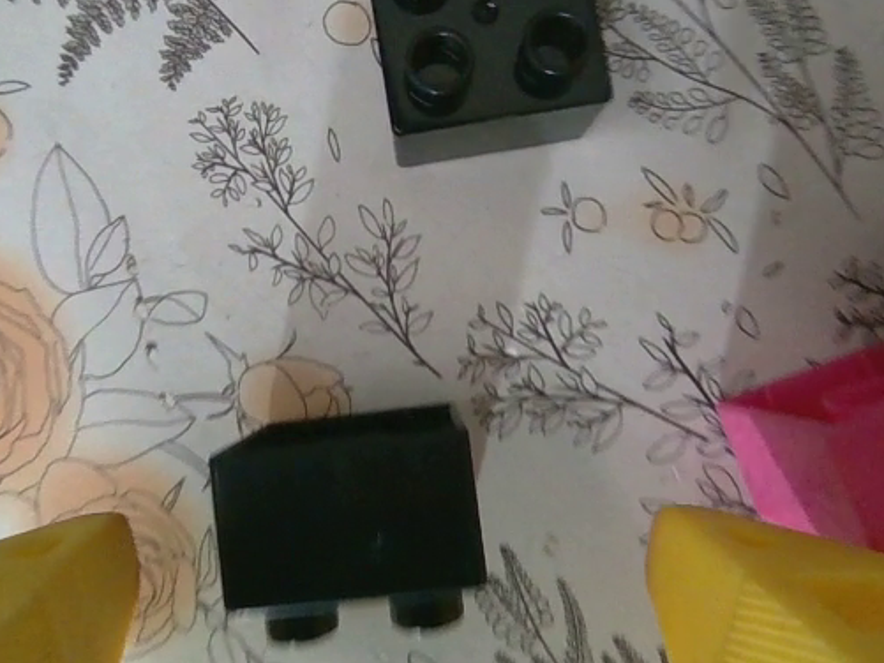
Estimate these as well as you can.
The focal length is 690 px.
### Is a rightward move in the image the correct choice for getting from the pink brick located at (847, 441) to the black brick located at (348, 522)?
No.

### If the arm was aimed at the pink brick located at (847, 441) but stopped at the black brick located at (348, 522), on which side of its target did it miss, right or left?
Left.

